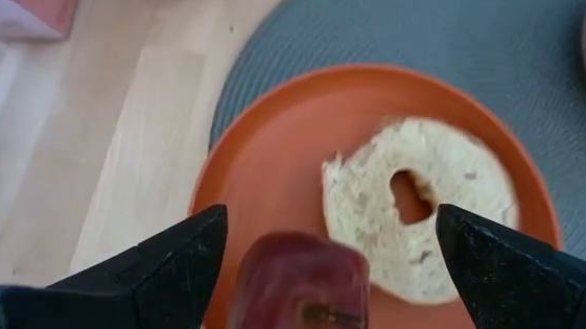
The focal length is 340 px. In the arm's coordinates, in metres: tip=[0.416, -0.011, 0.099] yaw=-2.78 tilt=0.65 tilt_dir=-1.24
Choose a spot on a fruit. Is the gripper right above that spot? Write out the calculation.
Fruit: pixel (298, 285)
Spot straight below the gripper: (312, 238)
Gap right in the image ≈ -0.009 m
Gap up in the image ≈ -0.022 m
Image right, in the arm's axes = (cos(yaw), sin(yaw)) = (cos(-2.78), sin(-2.78)) = (-0.935, -0.354)
Image up, in the arm's axes = (-sin(yaw), cos(yaw)) = (0.354, -0.935)
Move = gap right × image right + gap up × image up = -0.009 × (-0.935, -0.354) + (-0.022) × (0.354, -0.935) = (0.001, 0.024) m
Target = tip + move = (0.416, -0.011) + (0.001, 0.024) = (0.417, 0.013) m
Length of the move = √(0.001² + 0.024²) = 0.024 m
Lined up (within 0.02 m)? 0.024 ≥ 0.02, so no
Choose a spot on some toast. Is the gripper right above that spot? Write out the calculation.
Toast: pixel (421, 202)
Spot straight below the gripper: (312, 238)
Gap right in the image ≈ 0.064 m
Gap up in the image ≈ 0.021 m
Image right, in the arm's axes = (cos(yaw), sin(yaw)) = (cos(-2.78), sin(-2.78)) = (-0.935, -0.354)
Image up, in the arm's axes = (-sin(yaw), cos(yaw)) = (0.354, -0.935)
Move = gap right × image right + gap up × image up = 0.064 × (-0.935, -0.354) + 0.021 × (0.354, -0.935) = (-0.052, -0.042) m
Target = tip + move = (0.416, -0.011) + (-0.052, -0.042) = (0.364, -0.053) m
Length of the move = √((-0.052)² + (-0.042)²) = 0.067 m
Lined up (within 0.02 m)? 0.067 ≥ 0.02, so no
